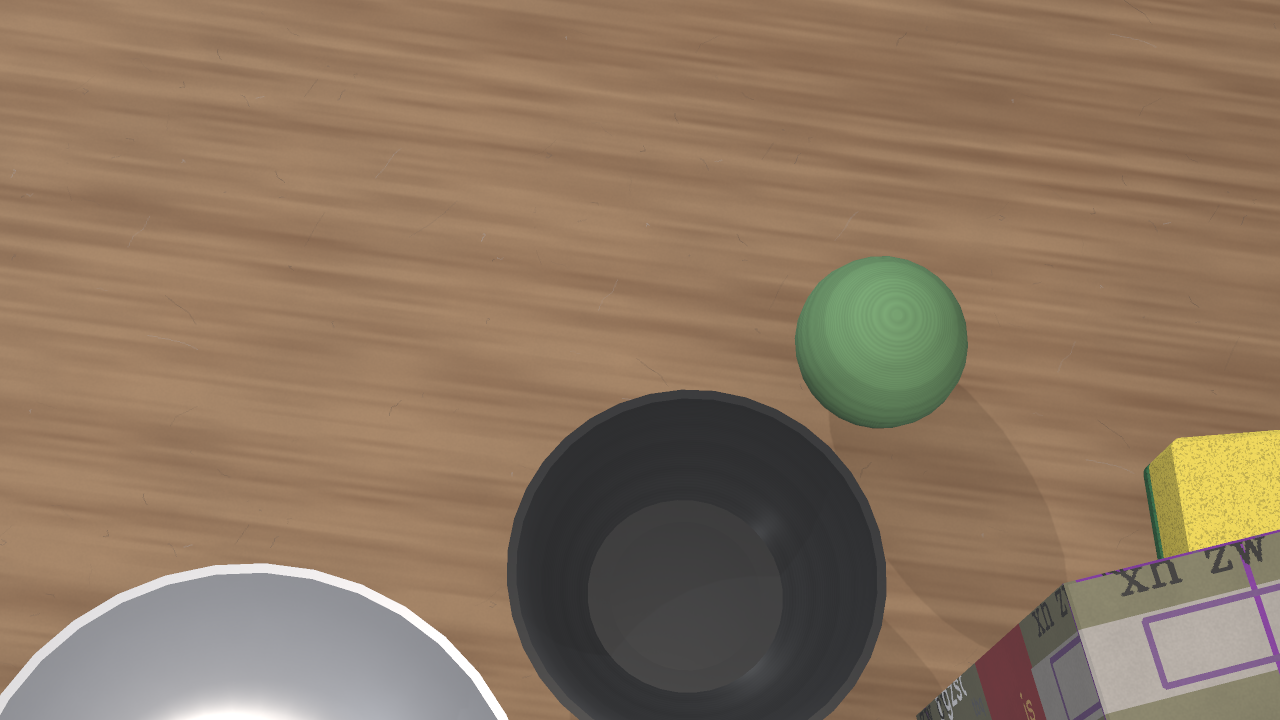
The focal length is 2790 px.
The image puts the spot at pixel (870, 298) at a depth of 35.2 in.
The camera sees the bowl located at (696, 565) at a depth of 36.0 in.
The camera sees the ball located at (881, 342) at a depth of 35.0 in.
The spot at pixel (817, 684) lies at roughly 34.9 in from the camera.
